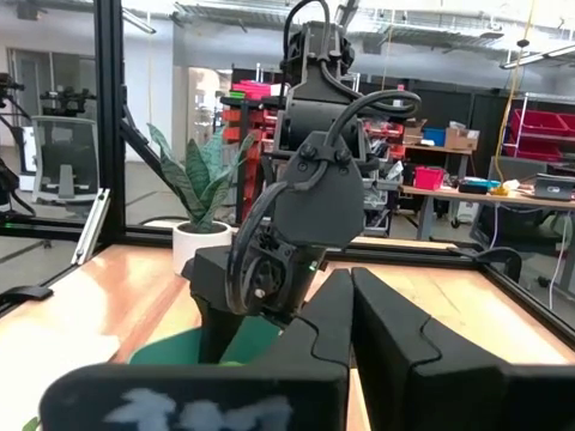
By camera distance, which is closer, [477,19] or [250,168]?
[250,168]

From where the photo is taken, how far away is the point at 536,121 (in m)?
3.433

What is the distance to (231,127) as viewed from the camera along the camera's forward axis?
2718 mm

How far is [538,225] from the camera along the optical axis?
2.806 meters

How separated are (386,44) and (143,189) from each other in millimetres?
3140

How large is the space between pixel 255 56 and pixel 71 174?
254.9cm

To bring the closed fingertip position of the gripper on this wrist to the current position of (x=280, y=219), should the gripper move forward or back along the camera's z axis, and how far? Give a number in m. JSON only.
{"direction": "forward", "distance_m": 0.147}

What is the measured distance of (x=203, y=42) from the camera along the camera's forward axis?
15.227 feet

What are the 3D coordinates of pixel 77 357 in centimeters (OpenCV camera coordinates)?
(-21.1, 14.3, 40.0)

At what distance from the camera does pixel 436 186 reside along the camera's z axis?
7.773 ft

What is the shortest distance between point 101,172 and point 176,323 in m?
0.381

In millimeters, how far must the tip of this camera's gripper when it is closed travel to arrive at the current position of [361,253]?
675

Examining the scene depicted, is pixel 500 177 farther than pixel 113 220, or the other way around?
pixel 500 177

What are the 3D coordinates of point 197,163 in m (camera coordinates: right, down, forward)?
(-0.140, -0.081, 0.613)

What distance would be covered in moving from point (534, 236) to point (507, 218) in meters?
0.283

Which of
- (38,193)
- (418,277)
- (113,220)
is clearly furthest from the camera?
(38,193)

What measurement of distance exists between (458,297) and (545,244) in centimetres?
277.5

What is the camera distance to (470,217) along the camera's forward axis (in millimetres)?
3594

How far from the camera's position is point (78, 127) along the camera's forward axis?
10.361 ft

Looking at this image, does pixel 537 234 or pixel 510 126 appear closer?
pixel 537 234

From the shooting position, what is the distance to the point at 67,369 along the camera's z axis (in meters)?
0.383

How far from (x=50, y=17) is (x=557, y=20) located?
558.6cm

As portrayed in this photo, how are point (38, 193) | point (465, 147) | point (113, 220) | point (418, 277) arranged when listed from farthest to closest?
point (465, 147) > point (38, 193) > point (113, 220) > point (418, 277)

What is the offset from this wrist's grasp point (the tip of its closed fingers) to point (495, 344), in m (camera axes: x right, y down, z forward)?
(0.254, 0.149, 0.378)

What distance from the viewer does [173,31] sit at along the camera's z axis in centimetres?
461.3

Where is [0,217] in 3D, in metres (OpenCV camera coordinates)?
(-0.558, 0.004, 0.784)

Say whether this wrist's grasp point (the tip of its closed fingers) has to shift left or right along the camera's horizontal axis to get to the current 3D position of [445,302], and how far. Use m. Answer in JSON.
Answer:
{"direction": "right", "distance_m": 0.235}
